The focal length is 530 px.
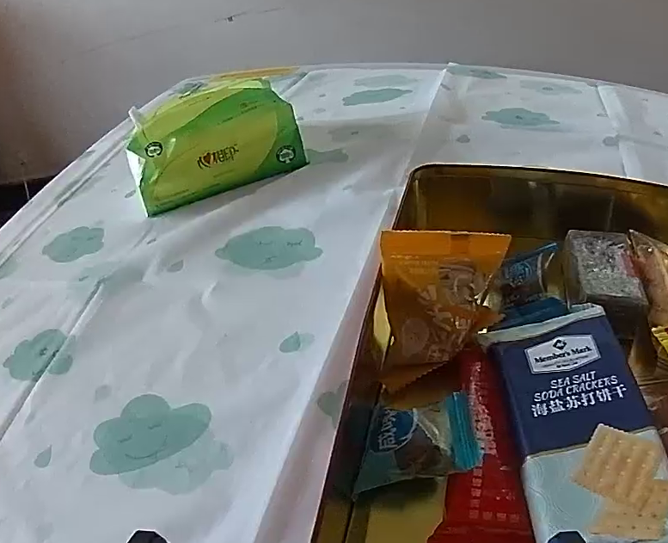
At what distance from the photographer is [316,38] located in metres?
1.273

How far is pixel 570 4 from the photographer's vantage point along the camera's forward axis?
39.50 inches

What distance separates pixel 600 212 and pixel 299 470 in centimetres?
22.3

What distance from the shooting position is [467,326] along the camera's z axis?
0.755 feet

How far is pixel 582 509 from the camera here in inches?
5.90

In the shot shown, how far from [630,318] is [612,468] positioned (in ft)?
0.313

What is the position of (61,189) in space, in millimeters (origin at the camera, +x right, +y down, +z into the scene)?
(-287, -100, 511)

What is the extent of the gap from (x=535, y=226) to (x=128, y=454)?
0.851ft

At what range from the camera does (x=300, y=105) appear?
548 mm

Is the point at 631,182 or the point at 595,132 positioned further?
the point at 595,132

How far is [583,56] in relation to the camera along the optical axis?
1.062 metres

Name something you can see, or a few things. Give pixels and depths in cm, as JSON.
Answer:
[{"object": "green tissue pack", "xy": [213, 153], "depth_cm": 39.7}, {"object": "orange packet", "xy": [437, 305], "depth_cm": 22.5}]

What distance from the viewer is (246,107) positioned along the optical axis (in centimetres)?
40.2

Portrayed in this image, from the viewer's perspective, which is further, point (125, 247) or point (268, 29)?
point (268, 29)

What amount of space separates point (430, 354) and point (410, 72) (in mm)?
443

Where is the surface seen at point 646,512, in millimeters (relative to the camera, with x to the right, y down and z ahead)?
(105, 75, 140)

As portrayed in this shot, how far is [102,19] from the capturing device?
55.43 inches

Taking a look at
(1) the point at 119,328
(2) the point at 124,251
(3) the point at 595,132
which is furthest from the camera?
(3) the point at 595,132
